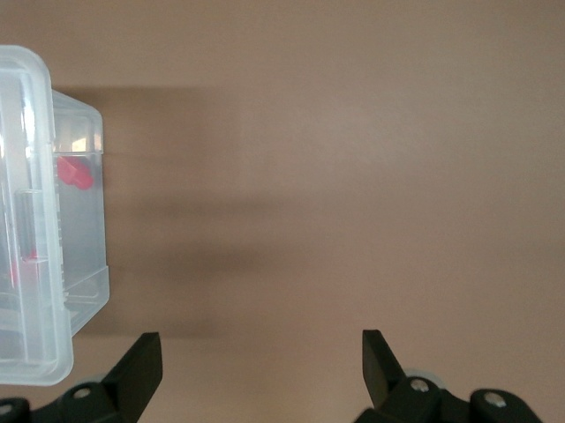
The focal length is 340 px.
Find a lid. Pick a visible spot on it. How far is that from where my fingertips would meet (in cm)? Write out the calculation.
Where the fingertips would meet: pixel (262, 337), depth ≈ 16.4 cm
Lid: pixel (36, 345), depth ≈ 40.2 cm
Ahead = object depth − fingertip depth = 40.2 − 16.4 = 23.8 cm
Right of the fingertips ≈ -28.4 cm
Down from the fingertips ≈ 9.9 cm
Straight-line distance = √(ahead² + right² + down²) = √(23.8² + (-28.4)² + 9.9²) = 38.4 cm
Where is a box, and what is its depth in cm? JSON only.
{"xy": [54, 269], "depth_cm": 38.2}
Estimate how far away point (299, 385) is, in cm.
59.2
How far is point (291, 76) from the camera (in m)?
0.517
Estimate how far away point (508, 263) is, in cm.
54.3
